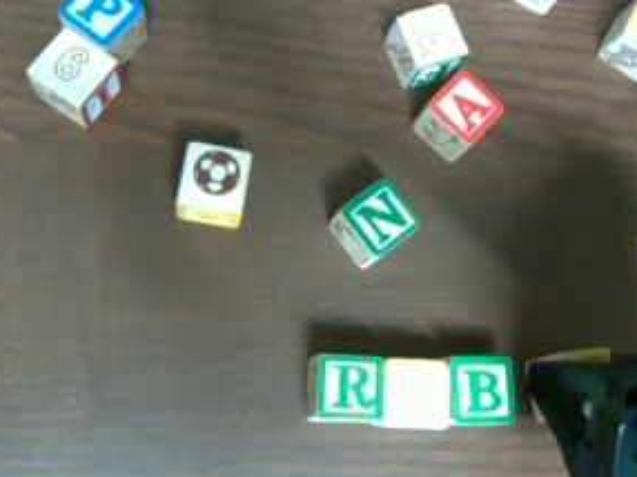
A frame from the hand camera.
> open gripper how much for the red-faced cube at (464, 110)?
0.040m
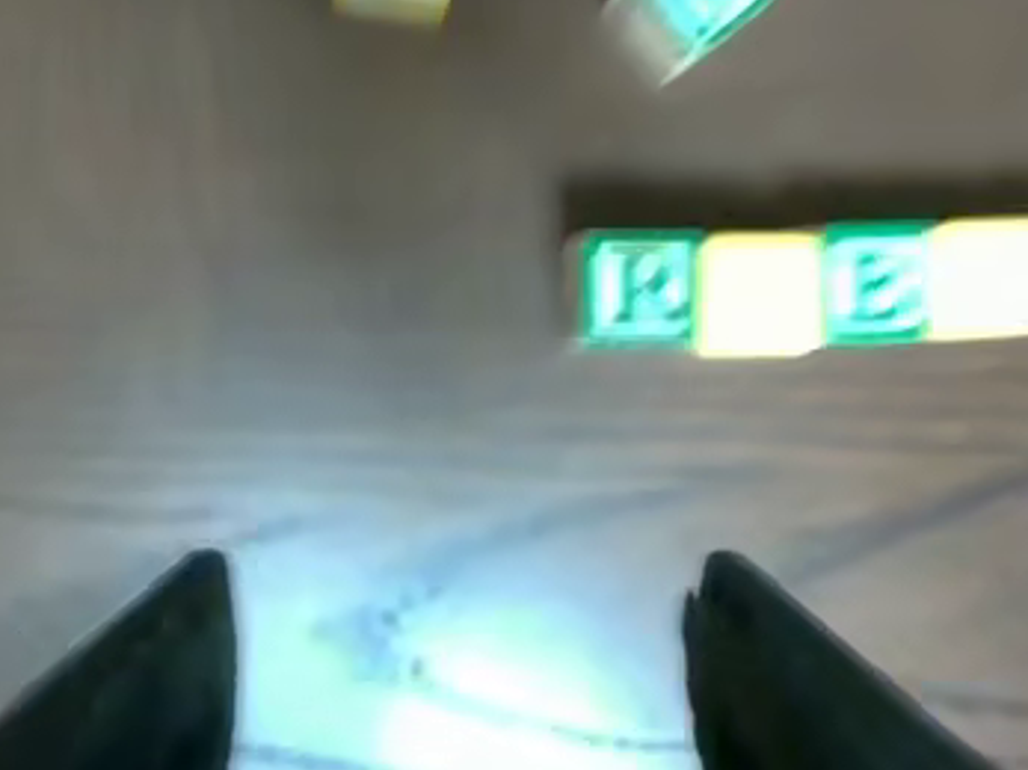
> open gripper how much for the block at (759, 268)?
0.031m
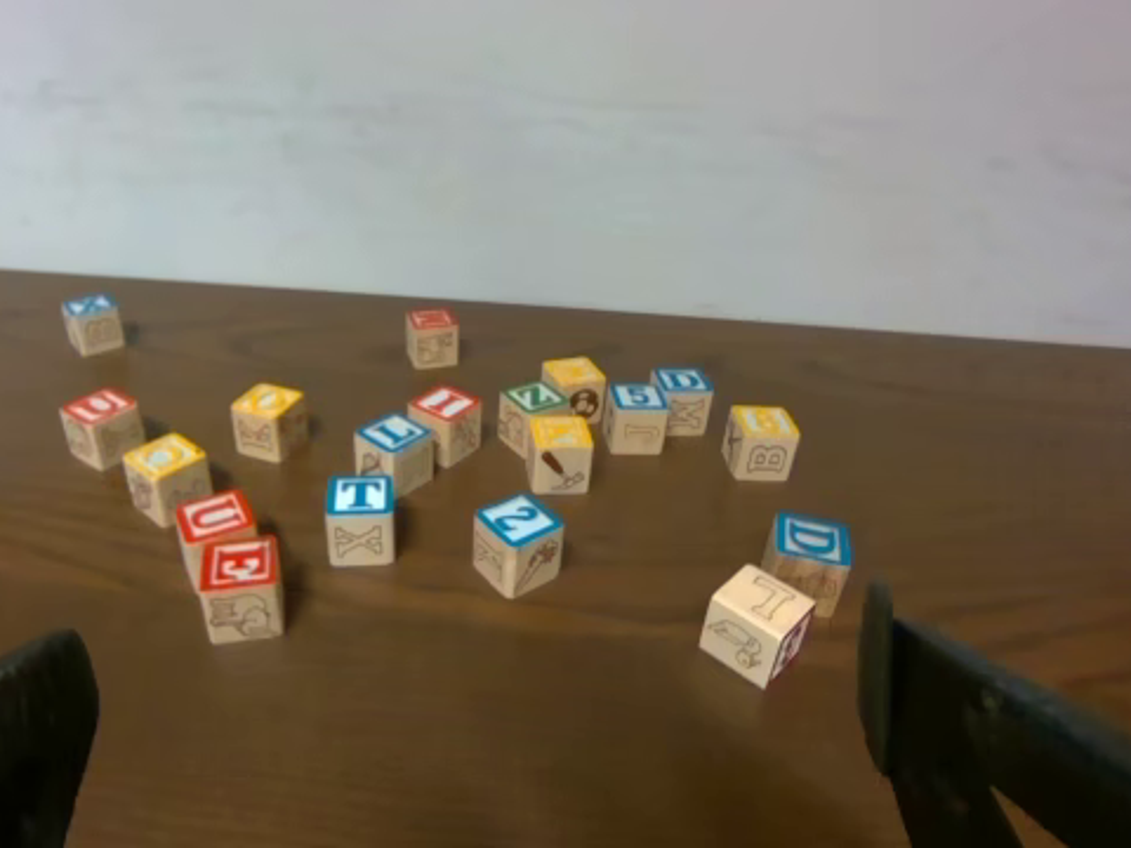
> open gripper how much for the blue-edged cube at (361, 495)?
0.030m
